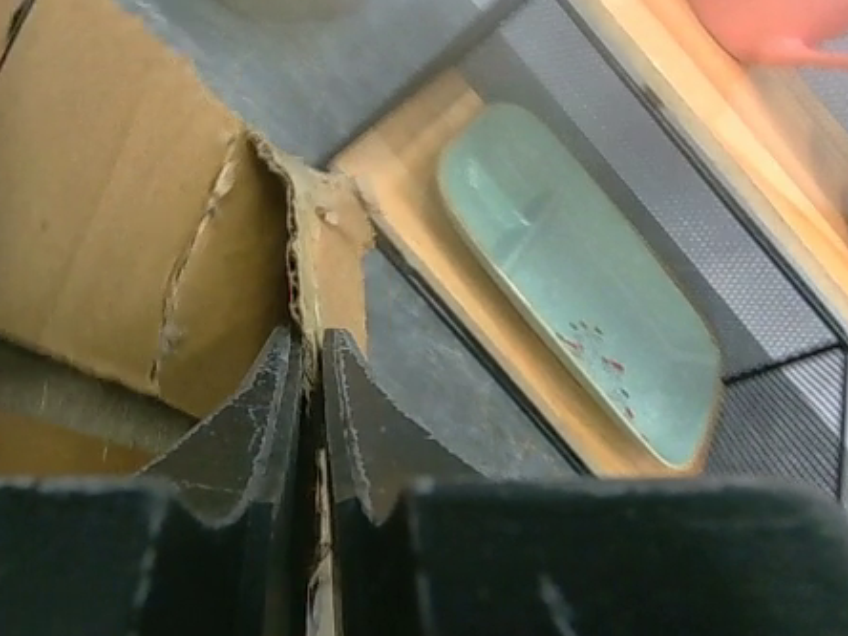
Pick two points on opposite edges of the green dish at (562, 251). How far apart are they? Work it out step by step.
True size ≈ 22.0 cm
Opposite edges: (464, 132), (708, 430)
Size in pixels = √((708 - 464)² + (430 - 132)²) = 385 px
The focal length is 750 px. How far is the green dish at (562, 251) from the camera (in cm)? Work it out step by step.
Distance = focal length · true size / size in pixels = 750 · 22.0 / 385 = 42.9 cm
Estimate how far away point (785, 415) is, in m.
0.566
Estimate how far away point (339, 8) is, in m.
0.480
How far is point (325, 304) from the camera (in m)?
0.153
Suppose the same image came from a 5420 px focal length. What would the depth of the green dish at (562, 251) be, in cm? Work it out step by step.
Distance = focal length · true size / size in pixels = 5420 · 22.0 / 385 = 309.7 cm
